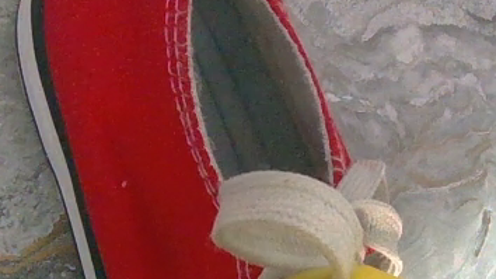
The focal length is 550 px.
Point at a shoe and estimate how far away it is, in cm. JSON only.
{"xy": [171, 84], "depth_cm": 12.0}
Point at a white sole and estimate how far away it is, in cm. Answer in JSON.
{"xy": [31, 77], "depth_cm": 14.7}
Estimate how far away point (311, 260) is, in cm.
8.2
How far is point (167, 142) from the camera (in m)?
0.12
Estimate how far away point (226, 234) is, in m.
0.08
